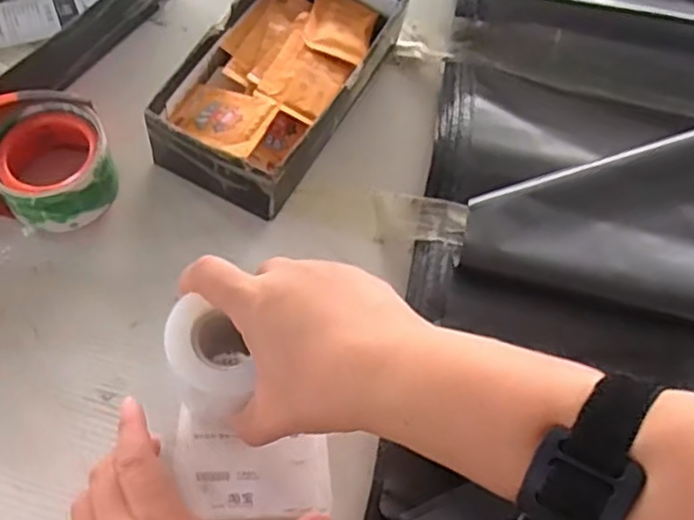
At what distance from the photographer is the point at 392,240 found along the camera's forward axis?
0.504 metres

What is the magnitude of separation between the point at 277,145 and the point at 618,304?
253 mm

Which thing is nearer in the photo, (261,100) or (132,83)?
(261,100)

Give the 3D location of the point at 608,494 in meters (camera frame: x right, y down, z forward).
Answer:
(0.092, 0.084, 0.251)

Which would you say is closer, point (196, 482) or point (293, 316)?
point (293, 316)

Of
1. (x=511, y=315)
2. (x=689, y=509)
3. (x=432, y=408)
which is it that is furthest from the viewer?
(x=511, y=315)

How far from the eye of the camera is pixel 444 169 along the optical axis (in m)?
0.509

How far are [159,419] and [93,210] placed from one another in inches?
5.99

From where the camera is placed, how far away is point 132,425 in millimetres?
362

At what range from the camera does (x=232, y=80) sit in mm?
506

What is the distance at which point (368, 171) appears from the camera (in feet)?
1.763

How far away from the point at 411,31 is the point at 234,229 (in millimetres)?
248

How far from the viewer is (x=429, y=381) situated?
0.936 feet

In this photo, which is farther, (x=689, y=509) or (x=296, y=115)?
(x=296, y=115)

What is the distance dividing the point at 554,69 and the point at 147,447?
440 millimetres

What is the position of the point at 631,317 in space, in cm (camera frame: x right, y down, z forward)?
(18.1, 3.9, 46.5)

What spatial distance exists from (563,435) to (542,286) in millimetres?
214

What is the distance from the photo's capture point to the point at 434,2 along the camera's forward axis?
62.9cm

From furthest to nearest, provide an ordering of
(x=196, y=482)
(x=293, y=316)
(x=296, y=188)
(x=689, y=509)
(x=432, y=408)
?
1. (x=296, y=188)
2. (x=196, y=482)
3. (x=293, y=316)
4. (x=432, y=408)
5. (x=689, y=509)

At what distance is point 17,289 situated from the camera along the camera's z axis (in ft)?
1.444

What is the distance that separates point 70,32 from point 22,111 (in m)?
0.084

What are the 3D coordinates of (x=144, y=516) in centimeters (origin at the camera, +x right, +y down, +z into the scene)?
(-10.2, 12.9, 32.6)

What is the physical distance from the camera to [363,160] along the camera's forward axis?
21.40 inches
